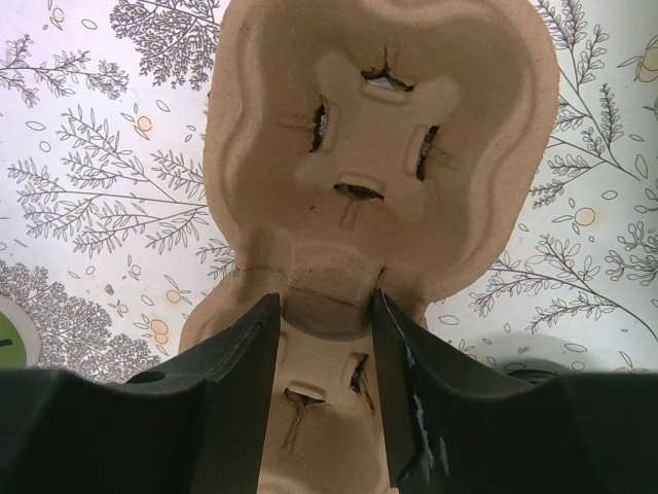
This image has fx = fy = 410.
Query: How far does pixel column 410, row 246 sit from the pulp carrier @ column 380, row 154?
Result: 4.3 cm.
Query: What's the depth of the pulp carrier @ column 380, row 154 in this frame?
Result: 16.6 cm.
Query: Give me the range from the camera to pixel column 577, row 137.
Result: 18.1 cm.
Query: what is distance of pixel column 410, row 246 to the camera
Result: 14.8 cm.
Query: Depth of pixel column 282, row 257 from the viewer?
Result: 14.6 cm.
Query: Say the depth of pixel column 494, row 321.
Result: 21.2 cm.
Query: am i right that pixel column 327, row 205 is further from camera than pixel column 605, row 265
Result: No.
